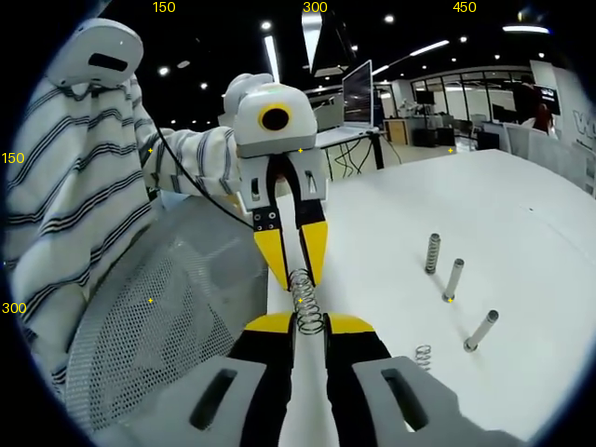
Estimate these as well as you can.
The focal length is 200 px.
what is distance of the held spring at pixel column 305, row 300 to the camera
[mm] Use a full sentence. Looking through the camera, the held spring at pixel column 305, row 300 is about 126 millimetres away.
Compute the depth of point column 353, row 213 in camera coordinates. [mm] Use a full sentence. In this image, the depth of point column 353, row 213 is roughly 425 millimetres.
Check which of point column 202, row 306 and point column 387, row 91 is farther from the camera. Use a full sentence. Ranking point column 202, row 306 and point column 387, row 91 by depth, the farther comes out as point column 387, row 91.
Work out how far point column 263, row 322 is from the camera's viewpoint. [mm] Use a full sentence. The distance between the lens and point column 263, row 322 is 92 millimetres.
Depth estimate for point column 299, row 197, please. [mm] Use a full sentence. The range from the camera to point column 299, row 197 is 168 millimetres.
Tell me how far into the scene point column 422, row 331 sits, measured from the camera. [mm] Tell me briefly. The camera depth at point column 422, row 331 is 161 millimetres.
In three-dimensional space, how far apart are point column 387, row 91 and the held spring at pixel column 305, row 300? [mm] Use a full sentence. In the real scene, point column 387, row 91 and the held spring at pixel column 305, row 300 are separated by 6901 millimetres, point to point.
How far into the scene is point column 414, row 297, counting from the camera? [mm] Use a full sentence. In this image, the depth of point column 414, row 297 is roughly 204 millimetres.
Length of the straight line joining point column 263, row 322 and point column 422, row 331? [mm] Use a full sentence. The estimated distance from point column 422, row 331 to point column 263, row 322 is 174 millimetres.
